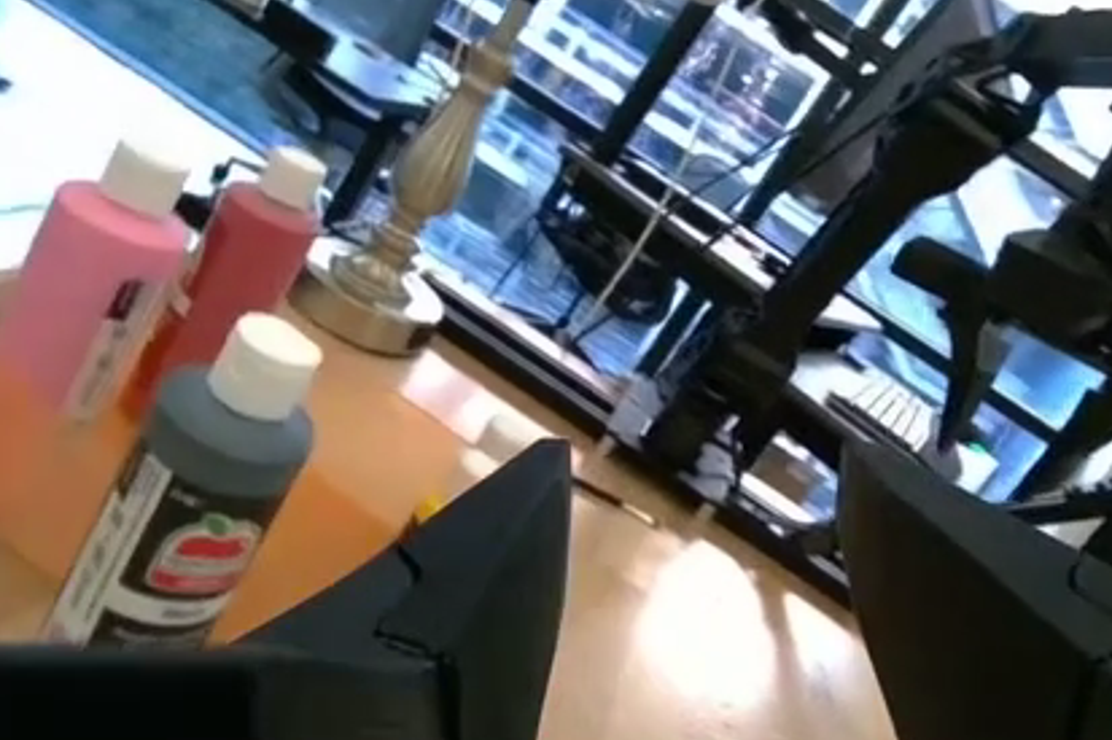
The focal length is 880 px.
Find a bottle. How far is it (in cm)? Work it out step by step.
Location: (216, 461)
Endpoints: (127, 460), (265, 528)
Apparent span = √((265 - 127)² + (528 - 460)²) = 154 px
Actual span ≈ 4.5 cm
Depth = focal length × actual span / apparent span = 880 × 4.5 / 154 = 25.7 cm
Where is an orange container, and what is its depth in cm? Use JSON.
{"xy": [17, 466], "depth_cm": 33.8}
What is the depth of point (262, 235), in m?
0.427
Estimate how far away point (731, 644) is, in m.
0.616
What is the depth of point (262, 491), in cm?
26.8
